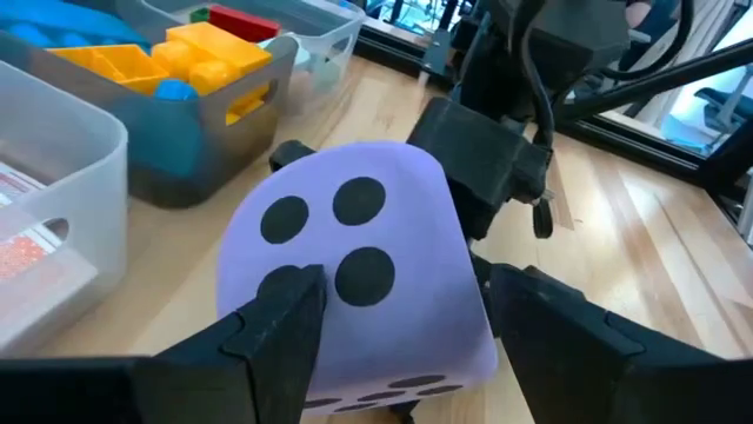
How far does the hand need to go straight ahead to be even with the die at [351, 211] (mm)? Something like 12 mm.
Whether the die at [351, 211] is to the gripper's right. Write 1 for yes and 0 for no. 0
